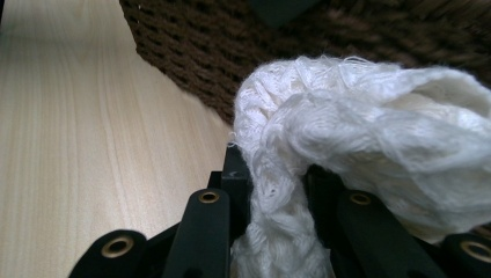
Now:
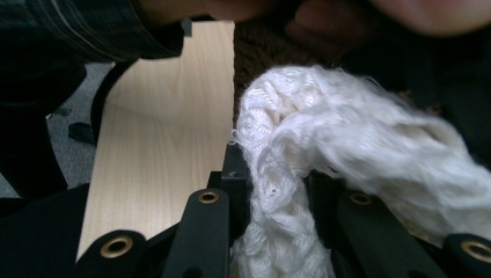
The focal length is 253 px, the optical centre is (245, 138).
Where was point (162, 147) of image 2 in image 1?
[66, 65]
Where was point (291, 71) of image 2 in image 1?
moved
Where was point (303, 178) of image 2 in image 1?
moved
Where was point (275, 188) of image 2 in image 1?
moved
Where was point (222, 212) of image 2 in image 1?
on the gripper
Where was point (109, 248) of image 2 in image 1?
on the gripper
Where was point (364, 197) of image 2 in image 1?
on the gripper
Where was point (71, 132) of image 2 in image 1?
hidden
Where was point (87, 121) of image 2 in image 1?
hidden
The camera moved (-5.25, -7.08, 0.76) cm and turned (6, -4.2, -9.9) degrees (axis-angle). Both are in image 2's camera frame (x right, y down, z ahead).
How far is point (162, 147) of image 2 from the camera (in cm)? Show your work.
In image 1: (66, 65)
Lens distortion: small
Without the rotation = (66, 65) rotated by (-6, 4.2, 9.9) degrees = (109, 70)
Disparity in y = 70 - 147 = -77 px
Pixels from centre = 70 - 138 = -68 px
Depth = (focal length * move down - pixels from centre * move ahead) / disparity = (253 * (-7.08) - (-68) * 0.76) / (-77) = (-1791.24 - (-51.68)) / (-77) = -1739.56 / (-77) = 22.6 cm
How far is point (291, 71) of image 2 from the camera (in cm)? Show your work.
In image 1: it moved, so can't triangulate
Estimated depth ~ 8.2 cm
